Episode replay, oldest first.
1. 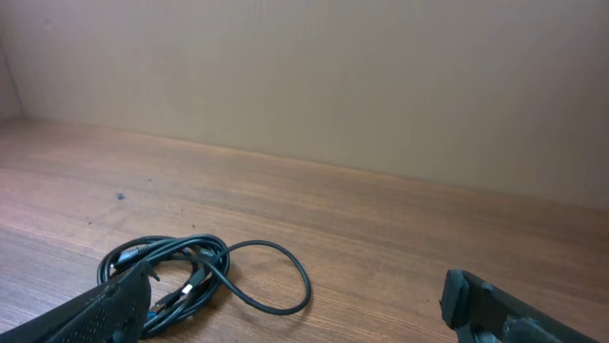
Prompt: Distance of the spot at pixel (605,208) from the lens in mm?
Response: approximately 524 mm

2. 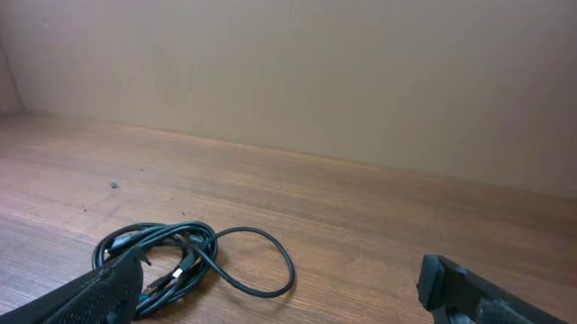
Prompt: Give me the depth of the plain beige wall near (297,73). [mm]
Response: approximately 594 mm

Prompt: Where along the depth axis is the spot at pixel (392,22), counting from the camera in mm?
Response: approximately 509 mm

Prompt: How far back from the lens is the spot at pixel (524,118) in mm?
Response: approximately 502 mm

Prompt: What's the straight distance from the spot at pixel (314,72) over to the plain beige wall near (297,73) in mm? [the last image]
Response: approximately 34 mm

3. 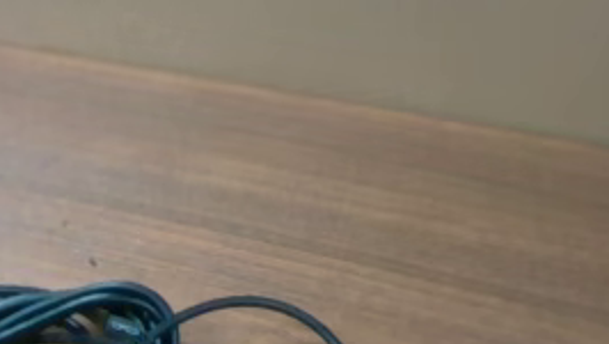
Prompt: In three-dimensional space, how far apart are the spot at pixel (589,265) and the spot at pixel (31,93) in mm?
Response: approximately 484 mm

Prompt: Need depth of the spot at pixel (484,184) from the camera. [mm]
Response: approximately 535 mm

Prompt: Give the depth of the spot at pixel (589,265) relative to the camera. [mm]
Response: approximately 447 mm

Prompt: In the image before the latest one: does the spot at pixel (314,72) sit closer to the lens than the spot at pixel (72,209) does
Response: no

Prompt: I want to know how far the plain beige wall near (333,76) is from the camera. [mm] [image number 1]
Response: approximately 582 mm

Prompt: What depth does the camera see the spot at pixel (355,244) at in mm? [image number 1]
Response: approximately 414 mm

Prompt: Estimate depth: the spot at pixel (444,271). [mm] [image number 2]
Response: approximately 85 mm

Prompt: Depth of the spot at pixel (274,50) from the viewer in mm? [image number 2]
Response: approximately 591 mm

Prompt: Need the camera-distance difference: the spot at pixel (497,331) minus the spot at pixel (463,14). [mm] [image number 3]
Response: approximately -201 mm

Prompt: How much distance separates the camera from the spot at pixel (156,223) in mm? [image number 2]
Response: approximately 399 mm

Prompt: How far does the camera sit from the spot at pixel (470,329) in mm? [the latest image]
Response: approximately 396 mm

